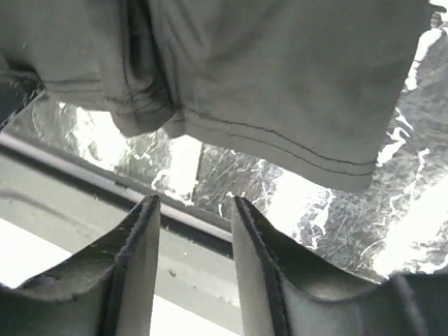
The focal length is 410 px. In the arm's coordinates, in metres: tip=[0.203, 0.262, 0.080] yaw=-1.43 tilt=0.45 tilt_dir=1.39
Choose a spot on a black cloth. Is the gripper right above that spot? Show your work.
Black cloth: pixel (253, 27)
Where the gripper would land: (255, 102)
Offset right in the picture ≈ -0.004 m
Offset up in the picture ≈ 0.037 m
Picture right, in the arm's axes = (cos(yaw), sin(yaw)) = (cos(-1.43), sin(-1.43)) = (0.140, -0.990)
Picture up, in the arm's axes = (-sin(yaw), cos(yaw)) = (0.990, 0.140)
Move = offset right · picture right + offset up · picture up = -0.004 · (0.140, -0.990) + 0.037 · (0.990, 0.140) = (0.036, 0.009) m
Goal = tip + move = (0.203, 0.262) + (0.036, 0.009) = (0.239, 0.271) m
Length of the move = √(0.036² + 0.009²) = 0.037 m
Lined up (within 0.02 m)? 0.037 ≥ 0.02, so no
